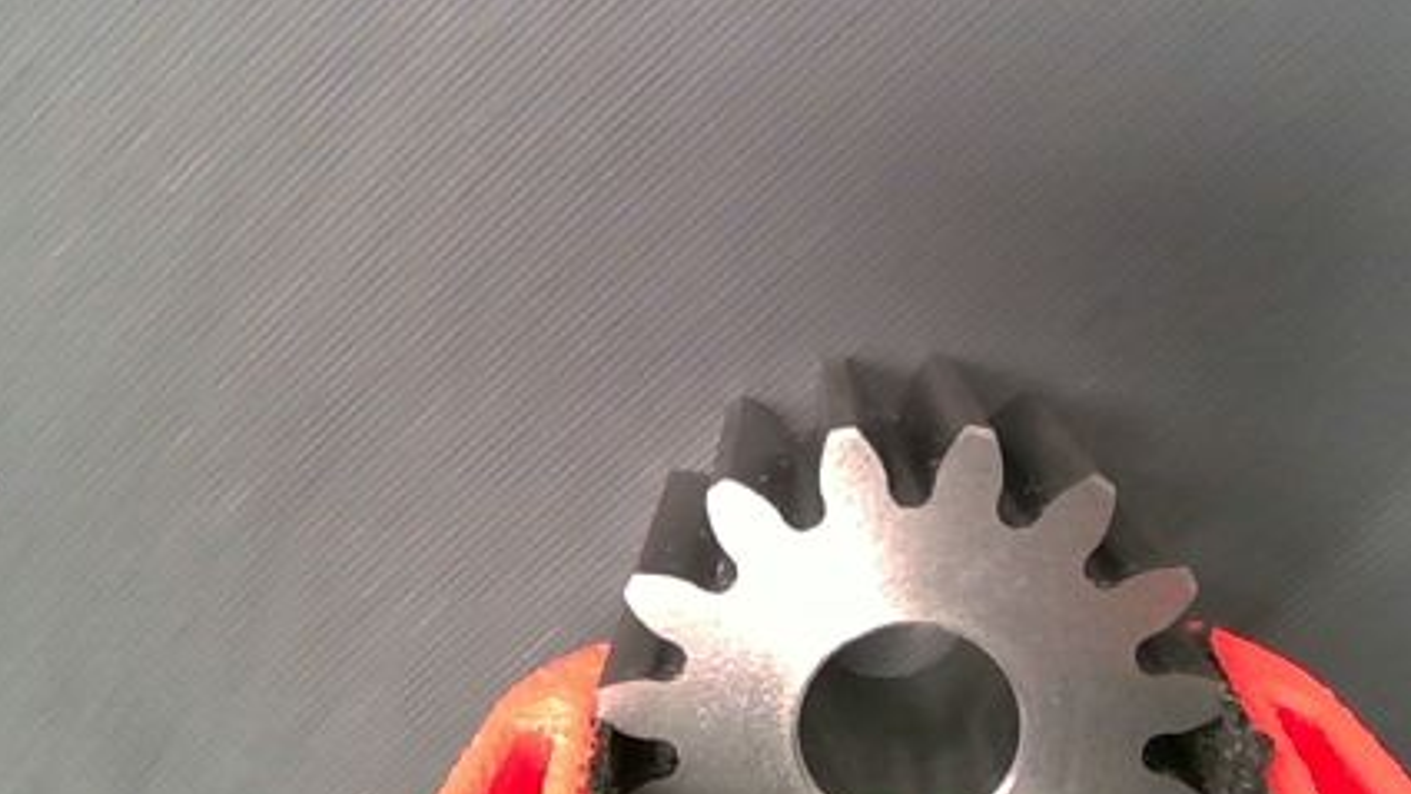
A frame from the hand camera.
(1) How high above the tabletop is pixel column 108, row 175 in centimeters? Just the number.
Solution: 0
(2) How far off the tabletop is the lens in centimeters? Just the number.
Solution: 11
